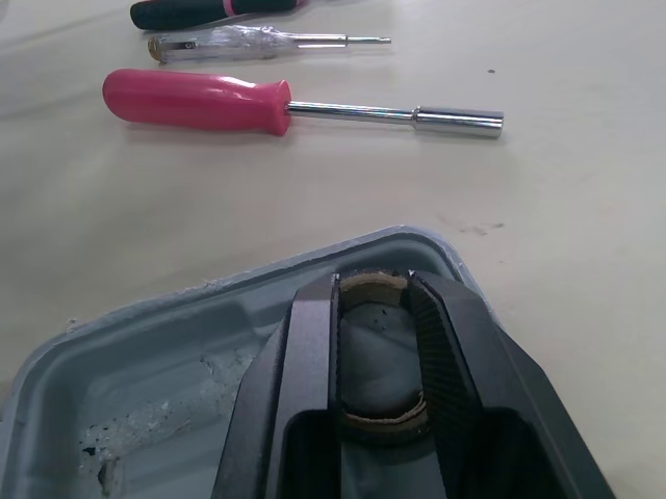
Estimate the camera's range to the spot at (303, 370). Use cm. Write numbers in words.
Six centimetres.

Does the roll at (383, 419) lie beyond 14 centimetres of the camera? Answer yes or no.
No.

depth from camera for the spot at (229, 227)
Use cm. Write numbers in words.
Sixteen centimetres.

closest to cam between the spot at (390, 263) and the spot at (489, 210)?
The spot at (390, 263).

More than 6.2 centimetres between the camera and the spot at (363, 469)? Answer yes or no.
Yes.

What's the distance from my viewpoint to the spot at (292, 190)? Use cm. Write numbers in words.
Sixteen centimetres.

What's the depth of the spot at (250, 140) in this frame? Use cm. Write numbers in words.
Eighteen centimetres.

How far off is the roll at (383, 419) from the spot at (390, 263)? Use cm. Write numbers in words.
Four centimetres.

